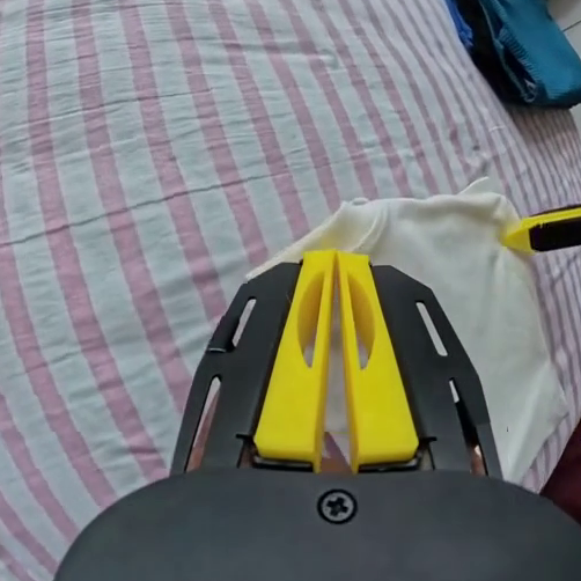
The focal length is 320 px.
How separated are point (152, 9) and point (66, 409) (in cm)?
22.4

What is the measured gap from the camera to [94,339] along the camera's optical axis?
0.132 m

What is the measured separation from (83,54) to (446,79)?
0.300 metres

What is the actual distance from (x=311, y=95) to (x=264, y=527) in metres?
0.218

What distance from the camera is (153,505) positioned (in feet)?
0.167

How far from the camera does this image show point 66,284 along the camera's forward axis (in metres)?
0.128

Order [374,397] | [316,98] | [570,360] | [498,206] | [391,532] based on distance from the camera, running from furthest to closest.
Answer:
[570,360] > [498,206] > [316,98] > [374,397] > [391,532]

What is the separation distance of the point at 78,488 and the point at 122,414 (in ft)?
0.153

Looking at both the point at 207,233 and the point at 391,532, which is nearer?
the point at 391,532

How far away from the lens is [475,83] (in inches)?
10.61

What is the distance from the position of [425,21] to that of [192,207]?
1.057ft

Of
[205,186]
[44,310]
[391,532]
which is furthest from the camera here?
[205,186]

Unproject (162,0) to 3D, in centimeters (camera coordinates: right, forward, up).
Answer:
(-8.9, 14.7, 17.9)

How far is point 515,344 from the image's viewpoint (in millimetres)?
220

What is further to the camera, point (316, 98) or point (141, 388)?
point (316, 98)

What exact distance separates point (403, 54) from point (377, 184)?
0.473 ft

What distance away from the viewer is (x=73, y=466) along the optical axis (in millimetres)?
122

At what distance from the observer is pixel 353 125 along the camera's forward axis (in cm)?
19.8

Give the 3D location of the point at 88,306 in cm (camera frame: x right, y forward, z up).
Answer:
(-9.0, 13.2, -0.9)

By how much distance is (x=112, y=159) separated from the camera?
0.139 m

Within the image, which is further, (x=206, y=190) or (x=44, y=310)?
(x=206, y=190)

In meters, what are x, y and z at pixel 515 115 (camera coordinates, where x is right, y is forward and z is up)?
(0.271, 0.295, 0.208)

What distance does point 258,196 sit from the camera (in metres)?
0.169
